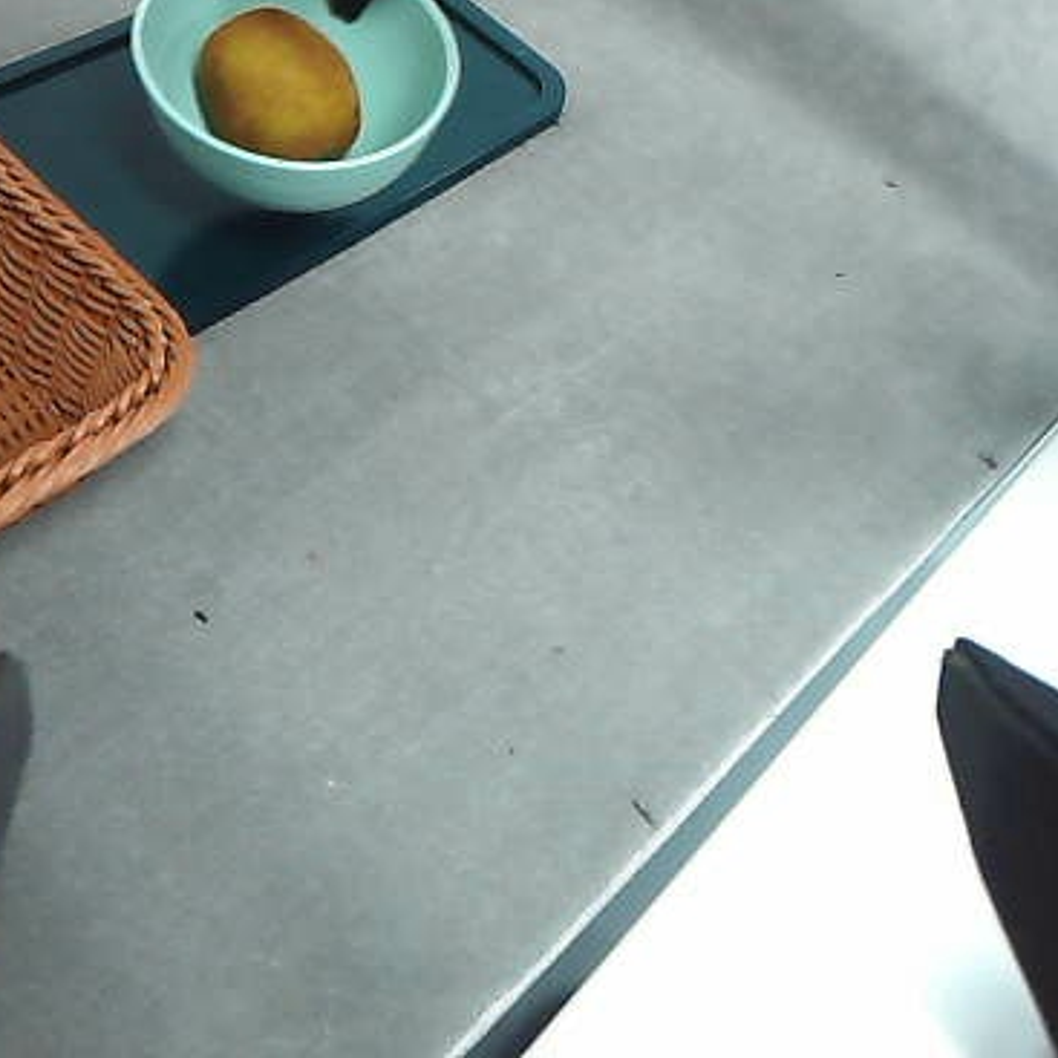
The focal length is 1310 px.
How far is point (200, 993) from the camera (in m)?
0.37
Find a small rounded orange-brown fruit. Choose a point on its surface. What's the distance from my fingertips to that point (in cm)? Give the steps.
Where the fingertips would meet: at (499, 682), depth ≈ 12.3 cm
Small rounded orange-brown fruit: at (278, 82), depth ≈ 52.6 cm
Ahead = object depth - fingertip depth = 52.6 - 12.3 = 40.3 cm
Right of the fingertips ≈ -8.6 cm
Down from the fingertips ≈ -14.5 cm
Straight-line distance = sqrt(ahead^2 + right^2 + down^2) = sqrt(40.3^2 + (-8.6)^2 + (-14.5)^2) = 43.7 cm
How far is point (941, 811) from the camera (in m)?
0.44
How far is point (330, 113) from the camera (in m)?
0.53
